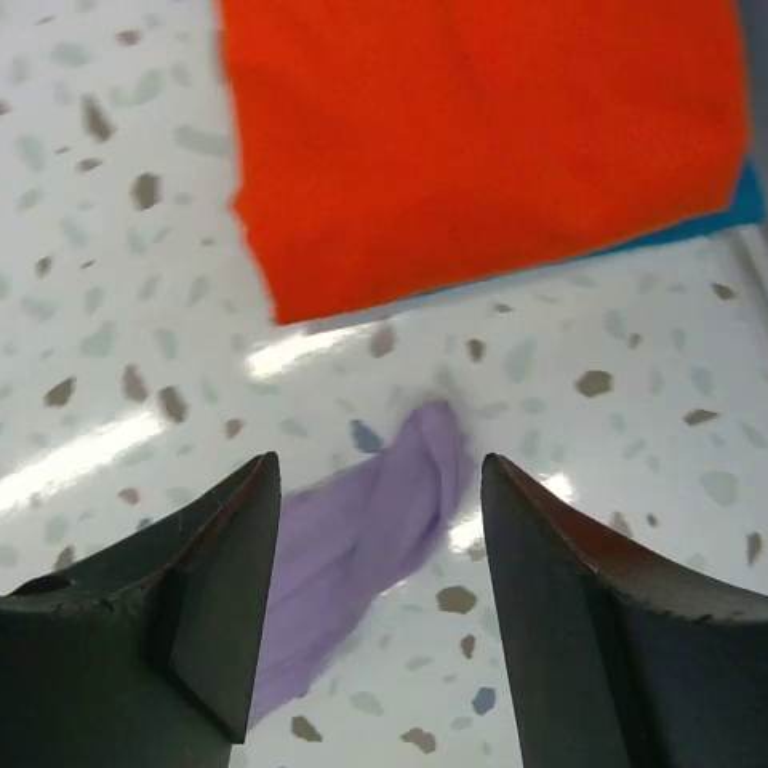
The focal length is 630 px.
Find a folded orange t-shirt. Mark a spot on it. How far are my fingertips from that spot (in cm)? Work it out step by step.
Where the fingertips would meet: at (377, 469), depth ≈ 14.9 cm
Folded orange t-shirt: at (484, 144), depth ≈ 25.0 cm
Ahead = object depth - fingertip depth = 25.0 - 14.9 = 10.1 cm
Right of the fingertips ≈ 4.1 cm
Down from the fingertips ≈ -11.7 cm
Total distance = √(ahead² + right² + down²) = √(10.1² + 4.1² + (-11.7)²) = 16.0 cm
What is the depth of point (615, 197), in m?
0.258
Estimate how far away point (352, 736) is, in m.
0.339
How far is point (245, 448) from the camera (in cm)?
33.3
